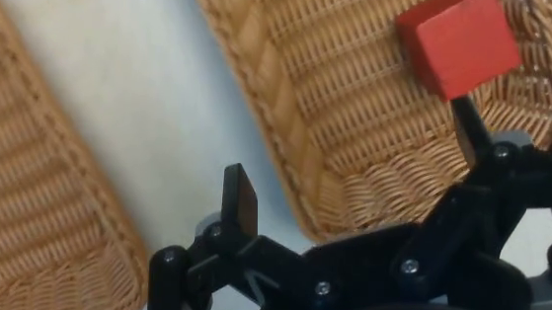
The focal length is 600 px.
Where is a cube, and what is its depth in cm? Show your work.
Pixel: (459, 40)
Edges: (410, 65), (506, 16)
Size in the image = √((506 - 410)² + (65 - 16)²) = 108 px
True size ≈ 6.6 cm
Depth = focal length · true size / size in the image = 600 · 6.6 / 108 = 36.7 cm
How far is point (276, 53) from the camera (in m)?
0.398
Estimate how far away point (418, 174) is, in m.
0.422
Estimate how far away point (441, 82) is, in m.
0.359
